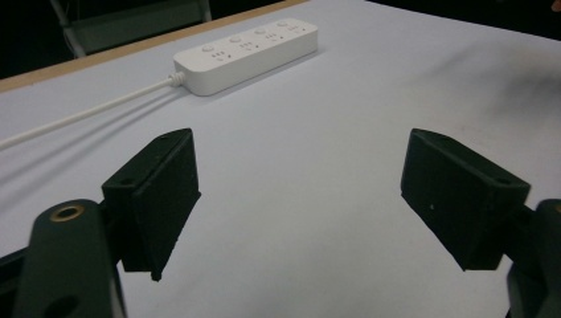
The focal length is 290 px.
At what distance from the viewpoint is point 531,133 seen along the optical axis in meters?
0.269

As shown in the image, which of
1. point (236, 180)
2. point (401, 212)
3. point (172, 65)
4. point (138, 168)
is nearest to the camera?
point (138, 168)

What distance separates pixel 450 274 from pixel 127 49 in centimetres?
55.4

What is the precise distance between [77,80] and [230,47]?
0.210 meters

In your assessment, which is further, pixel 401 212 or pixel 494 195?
pixel 401 212

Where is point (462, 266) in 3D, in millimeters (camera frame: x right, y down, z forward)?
(52, 31, 81)

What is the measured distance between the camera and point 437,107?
0.306 metres

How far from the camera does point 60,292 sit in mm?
49

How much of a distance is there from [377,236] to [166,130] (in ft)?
0.721

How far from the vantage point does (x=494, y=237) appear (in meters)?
0.075

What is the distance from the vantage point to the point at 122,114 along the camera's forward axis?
1.021 feet

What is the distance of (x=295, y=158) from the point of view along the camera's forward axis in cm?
25.3

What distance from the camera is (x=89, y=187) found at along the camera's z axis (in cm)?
23.3

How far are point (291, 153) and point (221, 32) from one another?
32.9 cm

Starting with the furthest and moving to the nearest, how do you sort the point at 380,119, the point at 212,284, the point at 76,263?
the point at 380,119, the point at 212,284, the point at 76,263

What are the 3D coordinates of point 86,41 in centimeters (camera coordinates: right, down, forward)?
(-111.3, -67.4, 164.1)

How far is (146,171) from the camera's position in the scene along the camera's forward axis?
7.7cm

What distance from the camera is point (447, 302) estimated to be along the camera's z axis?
160 mm

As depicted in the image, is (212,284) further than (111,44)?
No

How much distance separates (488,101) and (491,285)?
0.738 ft

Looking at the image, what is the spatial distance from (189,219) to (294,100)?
180mm

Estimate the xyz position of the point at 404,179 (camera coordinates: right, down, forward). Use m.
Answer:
(0.047, 0.008, 0.108)

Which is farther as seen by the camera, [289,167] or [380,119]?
[380,119]
